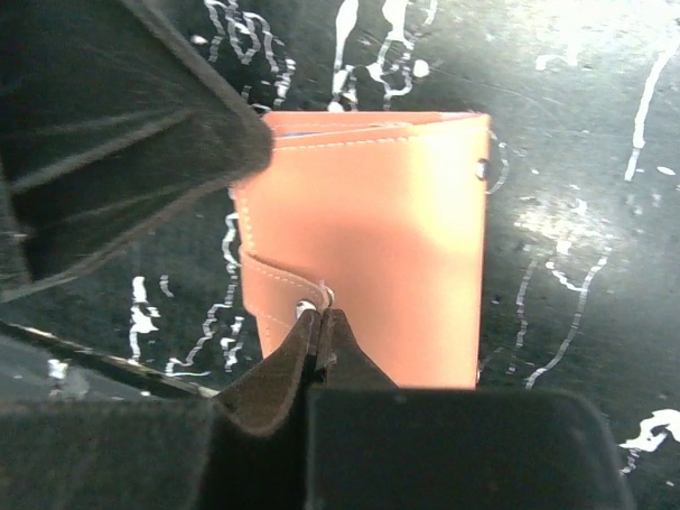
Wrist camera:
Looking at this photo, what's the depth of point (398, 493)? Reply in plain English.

Looking through the camera, point (398, 493) is about 29 mm away.

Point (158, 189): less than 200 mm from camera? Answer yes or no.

yes

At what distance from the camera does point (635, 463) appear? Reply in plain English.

From the viewpoint of this photo, point (635, 463) is 182 mm away.

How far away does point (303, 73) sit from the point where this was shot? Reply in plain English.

The range from the camera to point (303, 73) is 156 mm.

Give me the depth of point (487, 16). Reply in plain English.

Point (487, 16) lies at roughly 139 mm from the camera.

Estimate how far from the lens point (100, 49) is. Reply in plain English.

The distance from the camera to point (100, 49) is 94 mm.

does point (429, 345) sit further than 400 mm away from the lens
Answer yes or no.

no

